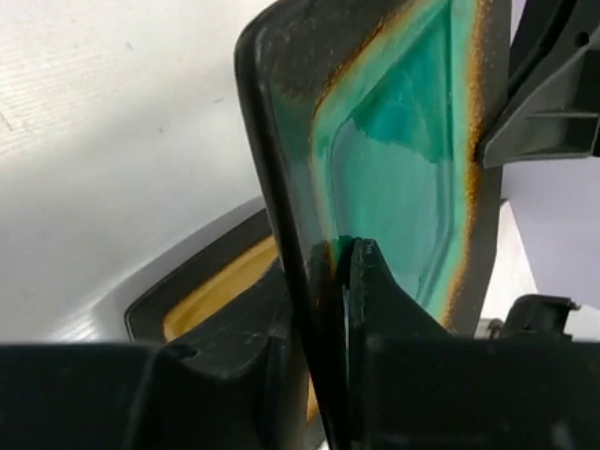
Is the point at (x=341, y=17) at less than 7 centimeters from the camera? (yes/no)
no
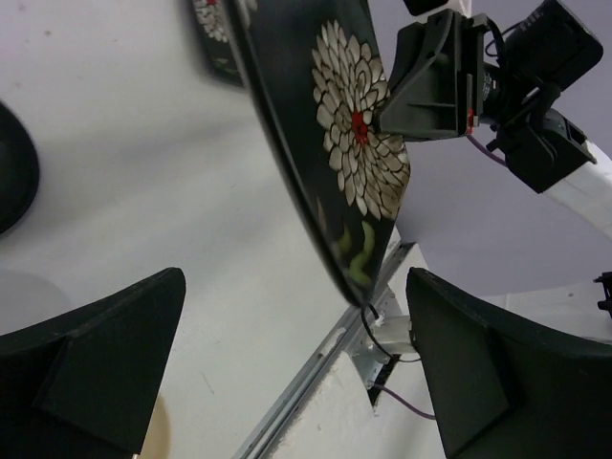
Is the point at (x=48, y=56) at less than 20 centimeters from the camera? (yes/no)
no
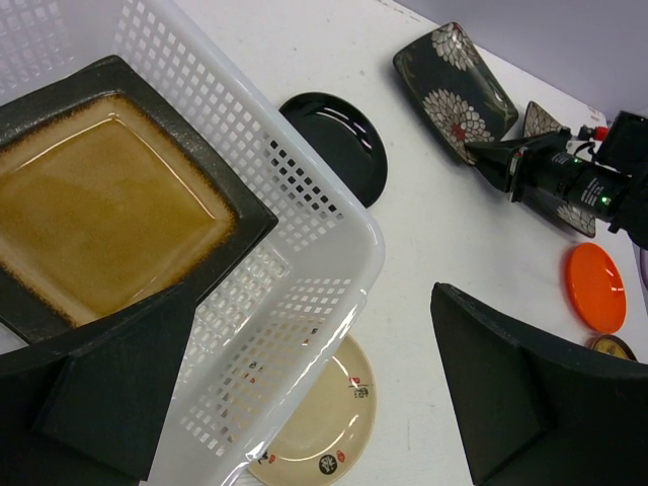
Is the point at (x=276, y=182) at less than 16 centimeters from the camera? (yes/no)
no
